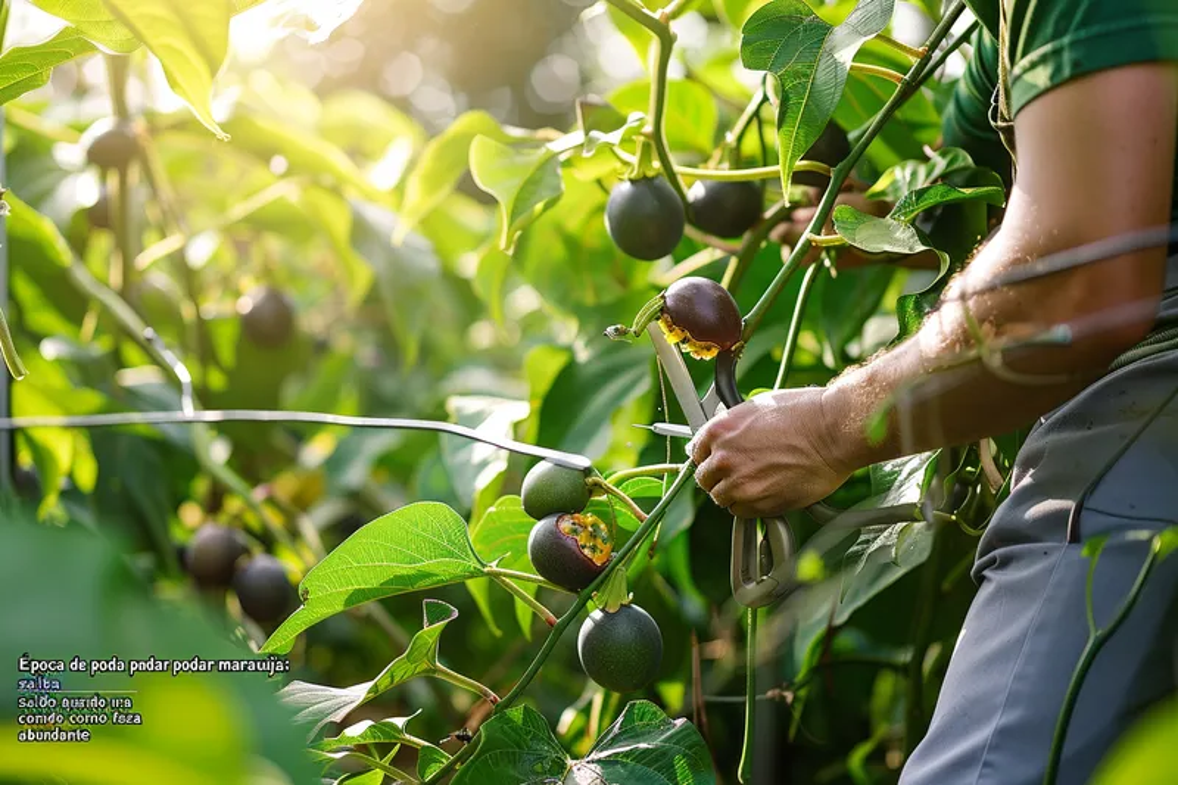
Input: For the log: distance between the passion fruit located at (570, 548) and the pruning shears located at (747, 539) (metres)? Return JSON.
Output: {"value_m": 0.121}
Input: Between the green unripe passion fruit located at (620, 648) and point (689, 137), how far is it (metres)? Return JSON.
Output: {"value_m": 0.672}
Input: Is the passion fruit located at (570, 548) at less than 0.6 m from the camera? Return JSON.
Output: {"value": false}
